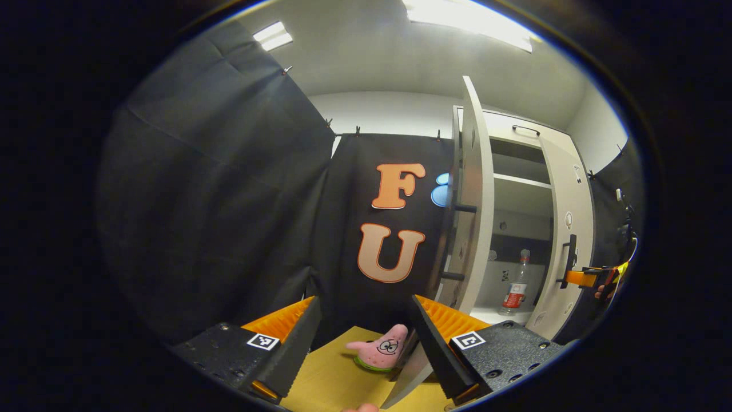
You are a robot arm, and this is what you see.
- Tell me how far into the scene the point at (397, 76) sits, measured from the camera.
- 1.528 metres
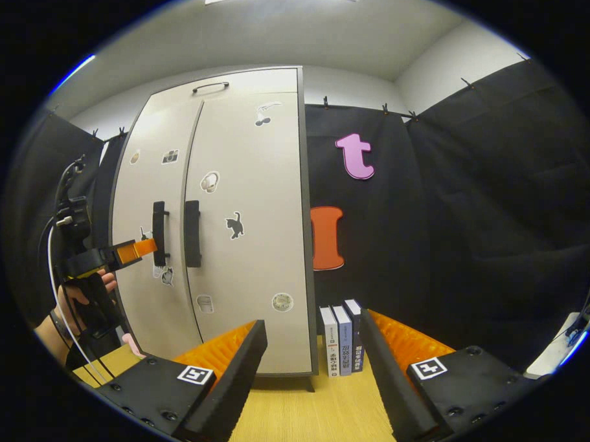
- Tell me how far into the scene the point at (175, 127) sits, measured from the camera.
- 0.449 metres
